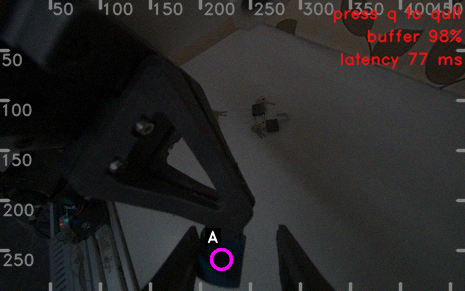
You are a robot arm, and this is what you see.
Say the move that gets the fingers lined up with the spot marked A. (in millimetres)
Left: 8 millimetres / down: 2 millimetres.

